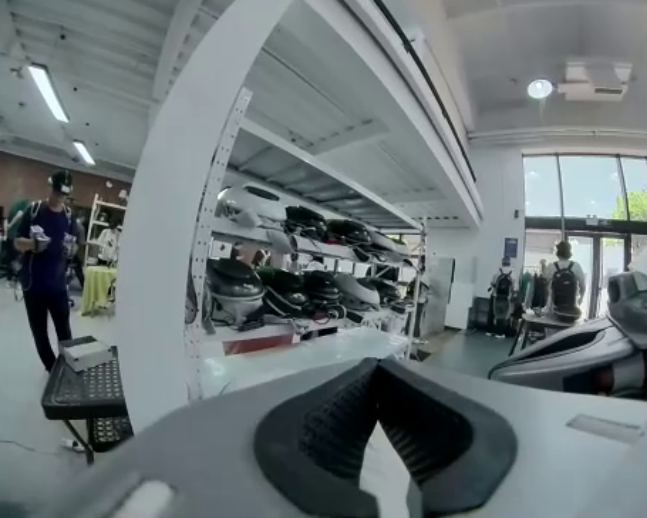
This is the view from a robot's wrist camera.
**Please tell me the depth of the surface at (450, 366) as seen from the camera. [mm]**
2109 millimeters.

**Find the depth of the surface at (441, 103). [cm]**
239.0 centimeters.

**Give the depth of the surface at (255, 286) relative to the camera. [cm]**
96.3 centimeters.

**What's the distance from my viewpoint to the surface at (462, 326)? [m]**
3.573 meters.

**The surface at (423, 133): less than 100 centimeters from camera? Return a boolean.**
False

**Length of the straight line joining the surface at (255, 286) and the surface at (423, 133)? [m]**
1.816 meters.

